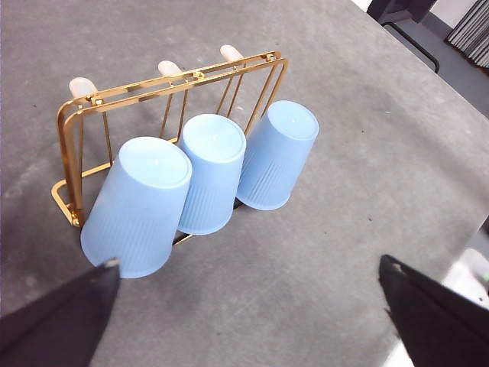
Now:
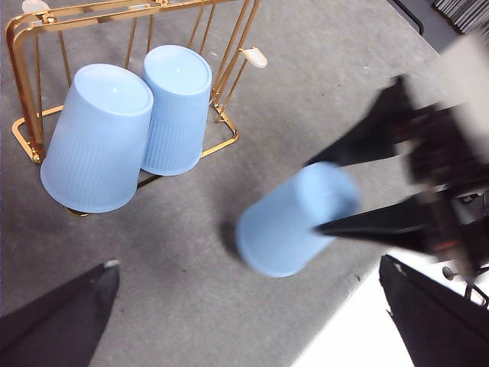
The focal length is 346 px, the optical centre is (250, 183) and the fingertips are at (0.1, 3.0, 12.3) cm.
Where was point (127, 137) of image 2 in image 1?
[166, 206]
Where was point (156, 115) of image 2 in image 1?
[192, 181]
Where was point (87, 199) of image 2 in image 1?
[126, 266]
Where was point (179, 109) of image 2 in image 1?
[214, 175]
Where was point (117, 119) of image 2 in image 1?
[159, 192]
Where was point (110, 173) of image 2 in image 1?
[149, 241]
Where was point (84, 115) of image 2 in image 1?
[127, 189]
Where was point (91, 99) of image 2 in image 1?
[134, 173]
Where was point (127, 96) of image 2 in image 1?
[167, 168]
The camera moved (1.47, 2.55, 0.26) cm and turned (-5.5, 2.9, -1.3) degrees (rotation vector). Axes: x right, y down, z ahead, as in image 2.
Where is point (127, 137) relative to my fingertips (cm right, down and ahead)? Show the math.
Match in image 1: (166, 206)
Lens distortion: small
Without the rotation = (166, 206) rotated by (5.5, -2.9, 1.3) degrees = (147, 171)
Disparity in y = 171 − 137 = 34 px
Pixels from centre = 171 − 183 = -12 px
Depth = (focal length × move down − pixels from centre × move ahead) ÷ disparity = (346 × 2.55 − (-12) × 0.26) ÷ 34 = (882.3 − (-3.12)) ÷ 34 = 885.42 ÷ 34 = 26.0 cm
Right of the camera = (x − centre x) × depth ÷ focal length = (127 − 250) × 26.0 ÷ 346 = -9.2 cm
Down from the camera = (y − centre y) × depth ÷ focal length = (137 − 183) × 26.0 ÷ 346 = -3.5 cm
From the fingertips = (right, down, depth) − fingertips = (-9.2, -3.5, 26.0) − (0.1, 3.0, 12.3) = (-9.3, -6.5, 13.7) cm
Between the fingers? no
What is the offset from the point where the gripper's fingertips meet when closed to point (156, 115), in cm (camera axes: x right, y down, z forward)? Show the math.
Match in image 1: (192, 181)
Lens distortion: small
Without the rotation = (192, 181) rotated by (5.5, -2.9, 1.3) degrees = (174, 146)
Disparity in y = 146 − 115 = 31 px
Pixels from centre = 146 − 183 = -37 px
Depth = (focal length × move down − pixels from centre × move ahead) ÷ disparity = (346 × 2.55 − (-37) × 0.26) ÷ 31 = (882.3 − (-9.62)) ÷ 31 = 891.92 ÷ 31 = 28.8 cm
Right of the camera = (x − centre x) × depth ÷ focal length = (156 − 250) × 28.8 ÷ 346 = -7.8 cm
Down from the camera = (y − centre y) × depth ÷ focal length = (115 − 183) × 28.8 ÷ 346 = -5.7 cm
From the fingertips = (right, down, depth) − fingertips = (-7.8, -5.7, 28.8) − (0.1, 3.0, 12.3) = (-7.9, -8.7, 16.5) cm
Between the fingers? no
